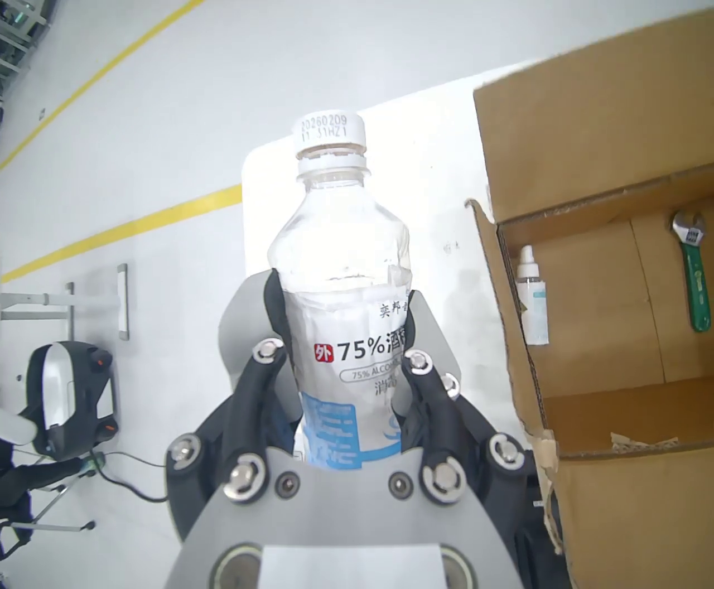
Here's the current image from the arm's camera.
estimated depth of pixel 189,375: 140.9 centimeters
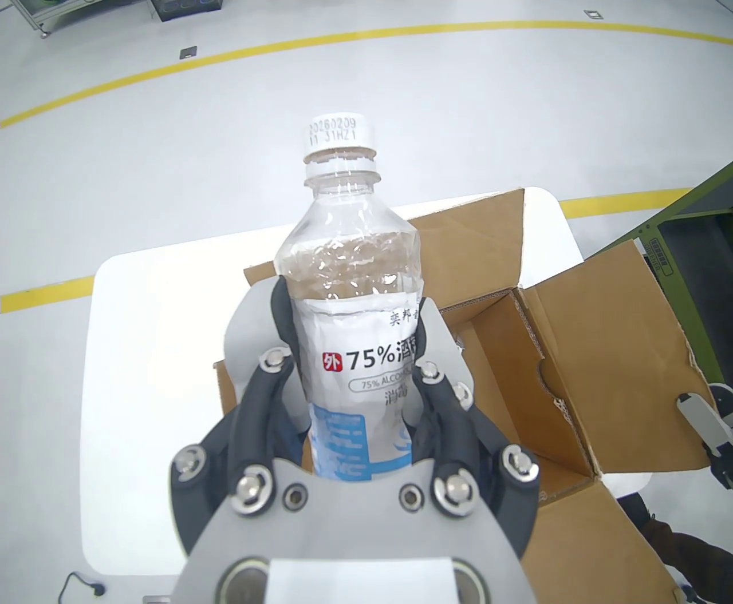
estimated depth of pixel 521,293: 32.8 centimeters
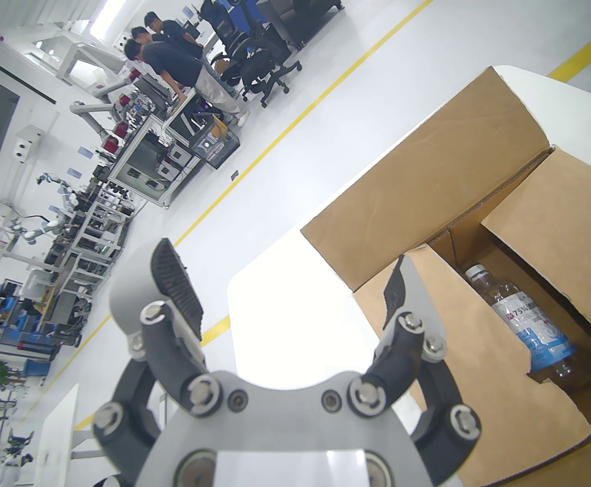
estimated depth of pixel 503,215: 26.7 centimeters
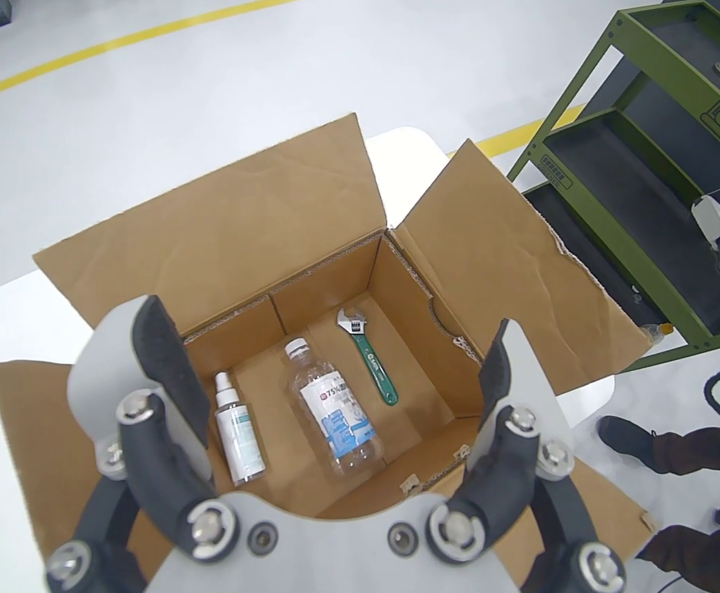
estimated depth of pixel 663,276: 76.6 centimeters
